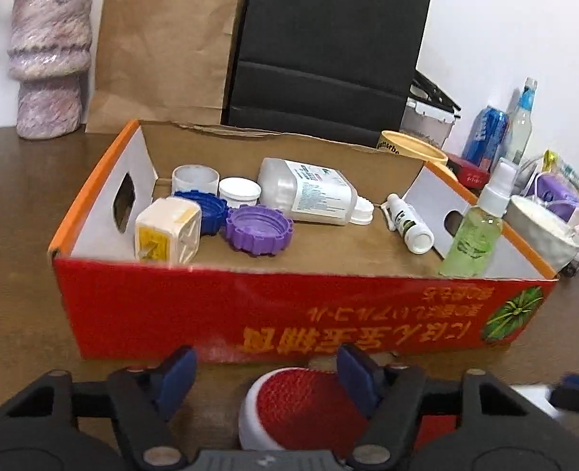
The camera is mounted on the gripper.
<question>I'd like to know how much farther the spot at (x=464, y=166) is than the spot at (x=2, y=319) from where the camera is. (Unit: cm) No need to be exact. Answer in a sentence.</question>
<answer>In this image, the spot at (x=464, y=166) is behind the spot at (x=2, y=319) by roughly 42 cm.</answer>
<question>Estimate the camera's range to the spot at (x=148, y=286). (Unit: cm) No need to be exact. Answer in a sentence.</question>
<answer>The depth of the spot at (x=148, y=286) is 14 cm.</answer>
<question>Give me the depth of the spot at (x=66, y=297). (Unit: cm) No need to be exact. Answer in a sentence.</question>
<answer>The spot at (x=66, y=297) appears at a camera distance of 13 cm.</answer>
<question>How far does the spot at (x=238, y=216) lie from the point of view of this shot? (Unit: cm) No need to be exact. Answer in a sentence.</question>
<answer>The range from the camera to the spot at (x=238, y=216) is 29 cm.</answer>
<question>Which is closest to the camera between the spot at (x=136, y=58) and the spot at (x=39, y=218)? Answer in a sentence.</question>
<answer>Of the spot at (x=136, y=58) and the spot at (x=39, y=218), the lower depth value goes to the spot at (x=39, y=218).</answer>
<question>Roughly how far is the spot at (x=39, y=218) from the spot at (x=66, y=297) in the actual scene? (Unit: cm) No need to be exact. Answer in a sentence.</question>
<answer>A string stretched from the spot at (x=39, y=218) to the spot at (x=66, y=297) would measure 18 cm.</answer>
